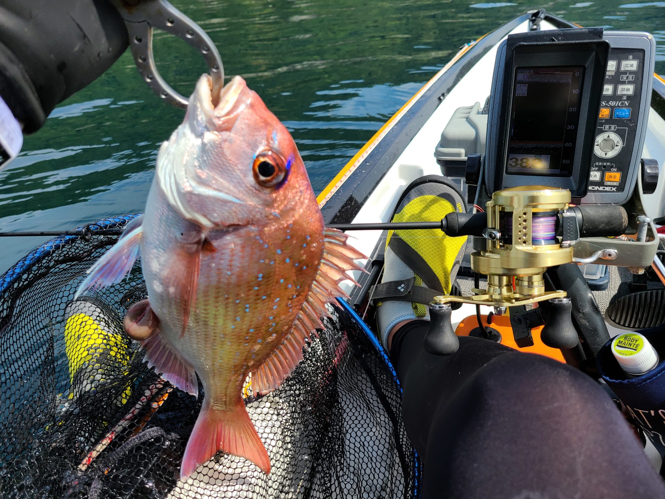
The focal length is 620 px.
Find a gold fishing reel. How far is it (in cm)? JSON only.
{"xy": [516, 268], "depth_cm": 44.1}
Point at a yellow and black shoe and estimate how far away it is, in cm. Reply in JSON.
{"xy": [419, 255], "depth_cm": 66.3}
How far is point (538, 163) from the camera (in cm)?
61.7
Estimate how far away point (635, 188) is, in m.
0.631
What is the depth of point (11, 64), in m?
0.310
